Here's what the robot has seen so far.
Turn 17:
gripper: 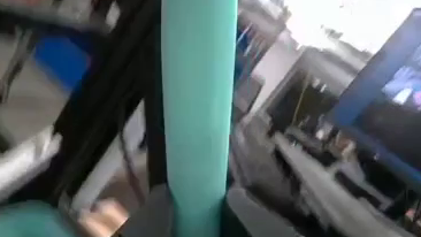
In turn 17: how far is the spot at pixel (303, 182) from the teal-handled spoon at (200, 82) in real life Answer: About 78.2 centimetres
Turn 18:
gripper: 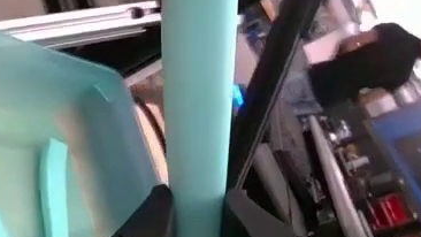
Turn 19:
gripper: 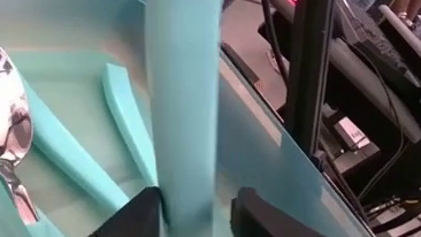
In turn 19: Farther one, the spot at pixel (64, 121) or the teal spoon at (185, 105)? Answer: The spot at pixel (64, 121)
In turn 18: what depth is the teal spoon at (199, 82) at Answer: About 8.0 centimetres
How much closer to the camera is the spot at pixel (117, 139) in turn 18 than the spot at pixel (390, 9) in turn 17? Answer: 349.6 centimetres
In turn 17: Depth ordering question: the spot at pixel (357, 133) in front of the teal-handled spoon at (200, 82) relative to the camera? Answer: No
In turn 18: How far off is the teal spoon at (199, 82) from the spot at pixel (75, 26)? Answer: About 21.6 centimetres
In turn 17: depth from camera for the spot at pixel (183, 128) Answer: About 8.5 centimetres
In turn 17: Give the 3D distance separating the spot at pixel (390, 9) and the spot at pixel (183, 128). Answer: About 416.5 centimetres
